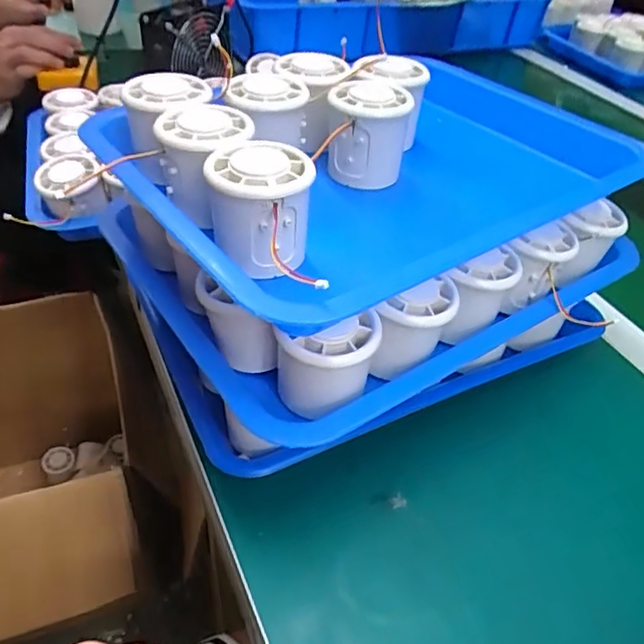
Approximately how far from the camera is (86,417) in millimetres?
1070

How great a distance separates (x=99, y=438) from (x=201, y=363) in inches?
35.49

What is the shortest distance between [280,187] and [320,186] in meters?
0.15

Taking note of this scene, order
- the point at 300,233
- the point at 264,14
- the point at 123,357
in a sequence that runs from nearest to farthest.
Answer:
the point at 300,233
the point at 264,14
the point at 123,357

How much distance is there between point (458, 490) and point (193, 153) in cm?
26.6

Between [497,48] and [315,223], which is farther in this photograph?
[497,48]

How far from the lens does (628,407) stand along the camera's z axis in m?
0.45

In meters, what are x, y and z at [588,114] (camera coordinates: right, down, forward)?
(0.546, -0.426, 1.168)

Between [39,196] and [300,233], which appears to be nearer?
[300,233]

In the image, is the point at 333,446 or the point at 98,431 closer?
the point at 333,446

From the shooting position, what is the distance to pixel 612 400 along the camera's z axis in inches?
17.50

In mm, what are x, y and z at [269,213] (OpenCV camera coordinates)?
(-26, -55, 289)

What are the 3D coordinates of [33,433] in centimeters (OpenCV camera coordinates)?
(-53.4, 20.7, 105.5)

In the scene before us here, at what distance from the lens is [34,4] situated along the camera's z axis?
3.012ft

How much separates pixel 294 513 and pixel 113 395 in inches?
31.00

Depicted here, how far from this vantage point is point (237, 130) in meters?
0.33

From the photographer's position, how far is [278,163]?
0.30 m

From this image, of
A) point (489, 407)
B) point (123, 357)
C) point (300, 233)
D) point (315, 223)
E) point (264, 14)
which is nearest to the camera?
point (300, 233)

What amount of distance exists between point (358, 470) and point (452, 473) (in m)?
0.07

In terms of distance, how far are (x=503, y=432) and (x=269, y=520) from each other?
0.17 metres

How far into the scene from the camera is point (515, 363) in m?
0.42

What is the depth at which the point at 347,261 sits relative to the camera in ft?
1.67

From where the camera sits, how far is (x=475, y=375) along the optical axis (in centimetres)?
40.8
